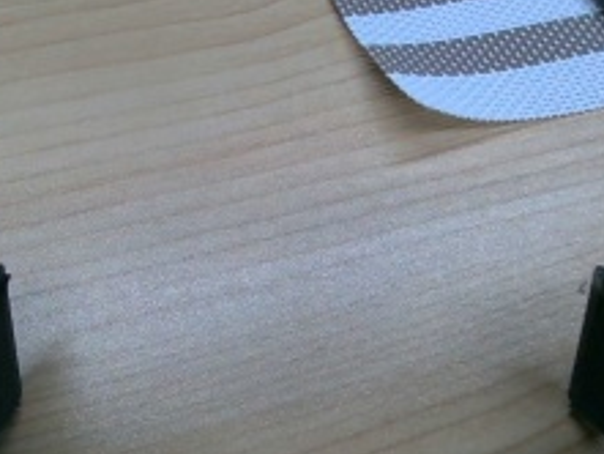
Which object has the greater depth, the surface at (42, 36) or the surface at (280, 318)?
The surface at (42, 36).
Which object has the greater depth, the surface at (556, 28) or the surface at (222, 381)?
The surface at (556, 28).
Quick sanity check: the surface at (170, 222) more than 0.05 meters out from the camera?
Yep.
What depth does the camera see the surface at (146, 302) at? Roughly is fine.
About 0.10 meters.
